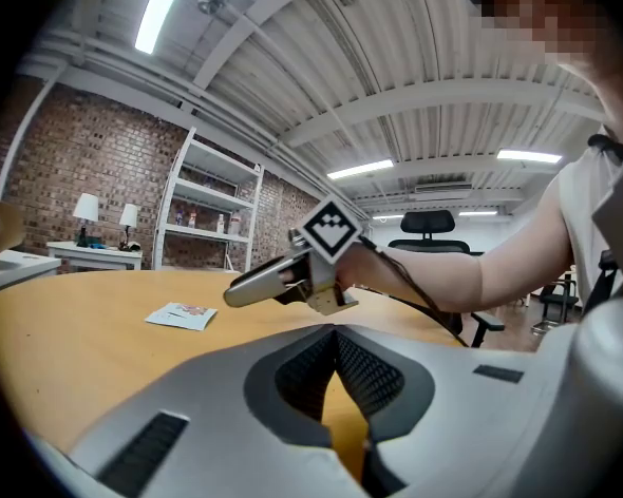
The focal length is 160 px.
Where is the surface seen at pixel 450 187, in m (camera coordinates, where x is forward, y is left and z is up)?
(2.878, -3.315, 1.493)

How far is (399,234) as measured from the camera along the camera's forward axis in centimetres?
443.1

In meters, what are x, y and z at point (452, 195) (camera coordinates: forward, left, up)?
(3.074, -3.578, 1.365)

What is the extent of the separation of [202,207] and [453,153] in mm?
4234

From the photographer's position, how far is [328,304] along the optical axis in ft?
0.71

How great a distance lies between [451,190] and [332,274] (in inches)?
176.33

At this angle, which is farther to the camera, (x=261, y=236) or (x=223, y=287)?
(x=261, y=236)

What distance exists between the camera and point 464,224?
353.7 cm

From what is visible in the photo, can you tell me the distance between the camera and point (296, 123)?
2.11m

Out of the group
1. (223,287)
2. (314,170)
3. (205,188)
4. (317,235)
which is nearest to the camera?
(317,235)

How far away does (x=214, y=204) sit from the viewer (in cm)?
180.7

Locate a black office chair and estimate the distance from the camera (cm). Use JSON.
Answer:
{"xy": [428, 227], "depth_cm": 88.5}

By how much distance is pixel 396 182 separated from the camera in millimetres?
3593

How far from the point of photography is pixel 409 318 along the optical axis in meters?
0.30

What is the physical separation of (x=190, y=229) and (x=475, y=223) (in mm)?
6306

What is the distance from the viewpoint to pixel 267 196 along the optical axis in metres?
2.61

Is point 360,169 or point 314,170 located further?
point 314,170

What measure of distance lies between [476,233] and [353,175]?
4.09 meters

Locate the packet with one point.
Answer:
(181,314)
